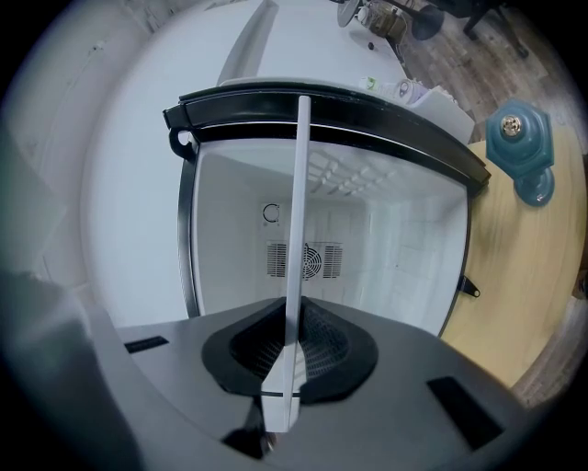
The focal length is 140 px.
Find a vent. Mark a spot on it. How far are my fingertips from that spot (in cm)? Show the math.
Where the fingertips would meet: pixel (286, 297), depth ≈ 10.7 cm
Vent: pixel (277, 250), depth ≈ 34.6 cm
Forward = object depth - fingertip depth = 34.6 - 10.7 = 23.9 cm
Right of the fingertips ≈ -3.7 cm
Down from the fingertips ≈ -0.5 cm
Distance = √(forward² + right² + down²) = √(23.9² + (-3.7)² + (-0.5)²) = 24.2 cm
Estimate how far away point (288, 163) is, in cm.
16.4
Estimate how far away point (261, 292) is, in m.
0.35
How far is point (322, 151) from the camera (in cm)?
13.7
